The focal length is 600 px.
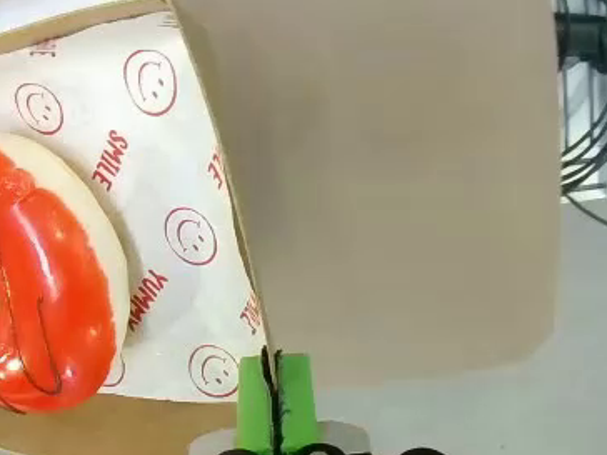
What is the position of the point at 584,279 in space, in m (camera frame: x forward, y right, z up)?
(0.888, 0.447, -0.081)

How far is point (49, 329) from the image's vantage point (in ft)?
0.481

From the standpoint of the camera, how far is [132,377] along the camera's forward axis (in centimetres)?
19.8

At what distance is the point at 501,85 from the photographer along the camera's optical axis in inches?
16.12

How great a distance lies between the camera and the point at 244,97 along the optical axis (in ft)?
1.366

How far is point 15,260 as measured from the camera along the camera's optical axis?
14.2 cm

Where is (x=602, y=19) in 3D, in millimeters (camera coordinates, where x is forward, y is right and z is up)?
(492, 282, 188)

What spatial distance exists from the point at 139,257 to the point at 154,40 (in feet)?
0.206

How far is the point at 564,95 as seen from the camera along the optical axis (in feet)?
1.727

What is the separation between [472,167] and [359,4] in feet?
0.478

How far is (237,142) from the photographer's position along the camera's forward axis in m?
0.431

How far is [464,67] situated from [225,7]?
169 mm

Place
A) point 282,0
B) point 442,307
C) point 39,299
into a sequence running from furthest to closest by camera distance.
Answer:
point 442,307, point 282,0, point 39,299

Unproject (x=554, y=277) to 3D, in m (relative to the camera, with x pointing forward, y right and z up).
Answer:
(0.480, 0.212, -0.042)

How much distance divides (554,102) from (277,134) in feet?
0.677

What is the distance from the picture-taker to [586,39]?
49.4cm

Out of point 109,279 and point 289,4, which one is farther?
point 289,4

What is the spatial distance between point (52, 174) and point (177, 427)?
0.101m

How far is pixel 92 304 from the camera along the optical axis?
0.150 m

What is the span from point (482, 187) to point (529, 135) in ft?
0.174

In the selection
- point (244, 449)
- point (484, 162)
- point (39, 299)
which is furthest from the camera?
point (484, 162)

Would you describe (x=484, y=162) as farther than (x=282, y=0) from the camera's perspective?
Yes

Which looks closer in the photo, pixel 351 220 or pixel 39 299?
pixel 39 299
